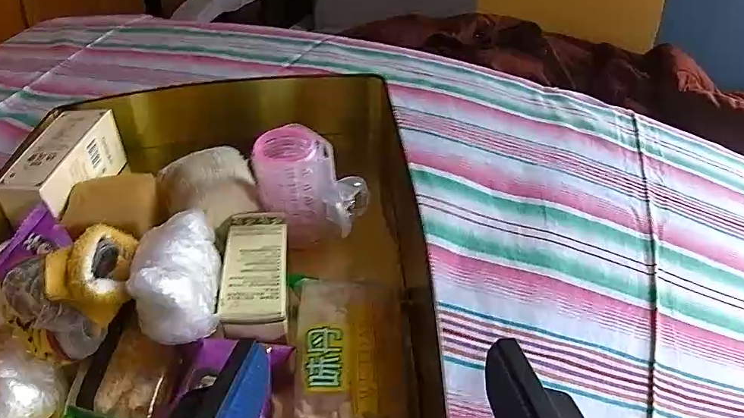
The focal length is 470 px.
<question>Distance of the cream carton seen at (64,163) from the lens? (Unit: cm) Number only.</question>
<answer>25.9</answer>
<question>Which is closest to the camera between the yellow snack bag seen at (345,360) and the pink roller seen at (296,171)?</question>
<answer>yellow snack bag</answer>
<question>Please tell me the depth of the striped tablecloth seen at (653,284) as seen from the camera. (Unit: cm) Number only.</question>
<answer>26.4</answer>
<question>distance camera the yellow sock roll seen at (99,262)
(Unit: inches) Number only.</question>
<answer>7.4</answer>
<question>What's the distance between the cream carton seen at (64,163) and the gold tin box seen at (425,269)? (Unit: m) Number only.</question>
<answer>0.242</answer>
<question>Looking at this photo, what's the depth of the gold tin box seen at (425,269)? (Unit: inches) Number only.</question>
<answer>7.9</answer>
